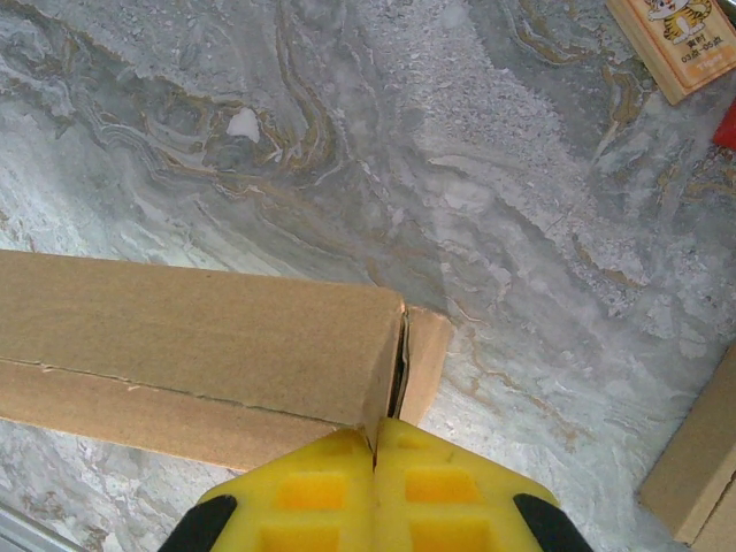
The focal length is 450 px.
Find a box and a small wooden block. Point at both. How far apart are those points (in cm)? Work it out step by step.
Box: pixel (225, 368), depth ≈ 9.8 cm
Small wooden block: pixel (683, 39), depth ≈ 19.2 cm
Offset in the image plane ≈ 20.7 cm
Depth offset = 19.2 - 9.8 = 9.4 cm
Distance = √(offset in the image plane² + depth offset²) = √(20.7² + 9.4²) = 22.7 cm
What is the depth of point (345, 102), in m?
0.244
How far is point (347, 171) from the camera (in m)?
0.244
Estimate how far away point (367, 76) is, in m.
0.240
